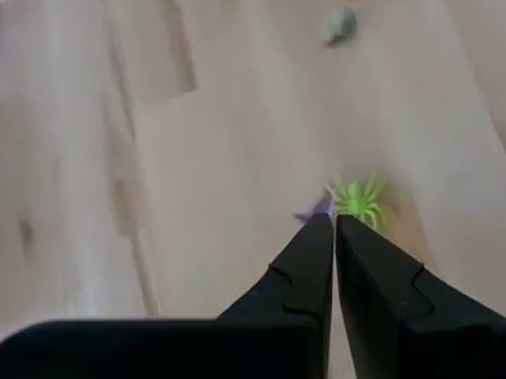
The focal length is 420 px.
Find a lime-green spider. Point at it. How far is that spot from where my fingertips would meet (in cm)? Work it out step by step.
Where the fingertips would meet: pixel (334, 232), depth ≈ 11.0 cm
Lime-green spider: pixel (357, 196), depth ≈ 19.4 cm
Ahead = object depth - fingertip depth = 19.4 - 11.0 = 8.4 cm
Right of the fingertips ≈ 1.8 cm
Down from the fingertips ≈ -0.2 cm
Total distance = sqrt(ahead^2 + right^2 + down^2) = sqrt(8.4^2 + 1.8^2 + (-0.2)^2) = 8.6 cm
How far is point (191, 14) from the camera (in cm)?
23.1
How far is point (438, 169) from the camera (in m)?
0.187
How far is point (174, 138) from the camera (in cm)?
22.4
